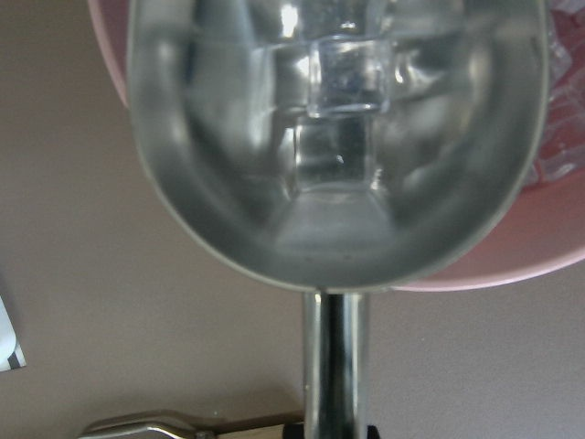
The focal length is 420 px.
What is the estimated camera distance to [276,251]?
10.2 centimetres

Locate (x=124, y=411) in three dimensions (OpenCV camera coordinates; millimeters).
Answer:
(-105, 119, 261)

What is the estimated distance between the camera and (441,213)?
0.10m

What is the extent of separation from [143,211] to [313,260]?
16.1 centimetres

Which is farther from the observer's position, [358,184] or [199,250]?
[199,250]

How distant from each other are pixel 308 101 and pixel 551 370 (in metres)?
0.21

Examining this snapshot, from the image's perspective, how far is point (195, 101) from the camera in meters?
0.11

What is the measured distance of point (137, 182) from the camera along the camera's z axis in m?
0.23

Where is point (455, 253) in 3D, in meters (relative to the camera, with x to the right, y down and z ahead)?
(0.037, 0.008, 0.097)

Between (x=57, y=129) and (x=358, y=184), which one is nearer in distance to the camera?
(x=358, y=184)

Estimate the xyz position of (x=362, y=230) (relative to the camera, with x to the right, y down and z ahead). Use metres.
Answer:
(0.017, 0.003, 0.104)

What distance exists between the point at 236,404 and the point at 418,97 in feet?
0.69

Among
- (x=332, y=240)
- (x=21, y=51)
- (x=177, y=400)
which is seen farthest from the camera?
(x=177, y=400)

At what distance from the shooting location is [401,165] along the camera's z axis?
0.356 ft

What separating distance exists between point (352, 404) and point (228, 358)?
0.15 metres

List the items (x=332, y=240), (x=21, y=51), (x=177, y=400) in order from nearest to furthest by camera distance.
(x=332, y=240), (x=21, y=51), (x=177, y=400)

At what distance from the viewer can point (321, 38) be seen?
11.2 centimetres

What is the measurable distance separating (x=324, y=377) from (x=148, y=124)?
0.07m

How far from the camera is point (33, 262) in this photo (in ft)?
0.82

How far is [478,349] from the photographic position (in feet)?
0.75

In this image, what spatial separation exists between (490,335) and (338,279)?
0.17 metres

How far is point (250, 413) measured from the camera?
0.25 m

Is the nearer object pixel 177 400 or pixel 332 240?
pixel 332 240
